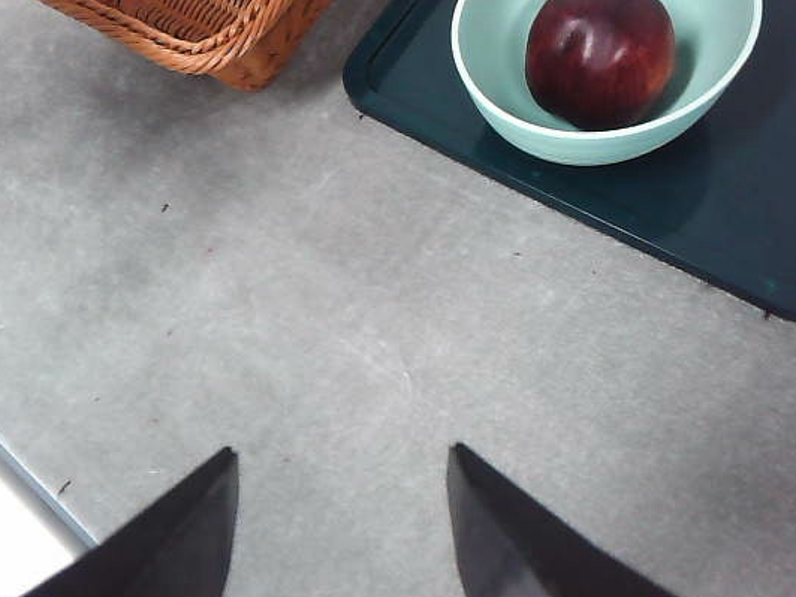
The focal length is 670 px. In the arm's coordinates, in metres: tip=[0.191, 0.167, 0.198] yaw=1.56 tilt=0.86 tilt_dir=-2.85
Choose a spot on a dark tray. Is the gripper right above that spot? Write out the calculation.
Dark tray: pixel (687, 225)
Going straight down, the gripper lands at: (479, 556)
Gap right in the picture ≈ 0.101 m
Gap up in the picture ≈ 0.134 m
Picture right, in the arm's axes = (cos(yaw), sin(yaw)) = (cos(1.56), sin(1.56)) = (0.011, 1.000)
Picture up, in the arm's axes = (-sin(yaw), cos(yaw)) = (-1.000, 0.011)
Move = gap right × picture right + gap up × picture up = 0.101 × (0.011, 1.000) + 0.134 × (-1.000, 0.011) = (-0.133, 0.102) m
Target = tip + move = (0.191, 0.167) + (-0.133, 0.102) = (0.058, 0.269) m
Distance to move = √((-0.133)² + 0.102²) = 0.168 m
Lined up (within 0.02 m)? 0.168 ≥ 0.02, so no
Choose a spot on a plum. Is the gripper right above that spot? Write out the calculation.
Plum: pixel (597, 50)
Going straight down, the gripper lands at: (479, 556)
Gap right in the picture ≈ 0.071 m
Gap up in the picture ≈ 0.189 m
Picture right, in the arm's axes = (cos(yaw), sin(yaw)) = (cos(1.56), sin(1.56)) = (0.011, 1.000)
Picture up, in the arm's axes = (-sin(yaw), cos(yaw)) = (-1.000, 0.011)
Move = gap right × picture right + gap up × picture up = 0.071 × (0.011, 1.000) + 0.189 × (-1.000, 0.011) = (-0.188, 0.073) m
Target = tip + move = (0.191, 0.167) + (-0.188, 0.073) = (0.003, 0.240) m
Distance to move = √((-0.188)² + 0.073²) = 0.202 m
Lined up (within 0.02 m)? 0.202 ≥ 0.02, so no
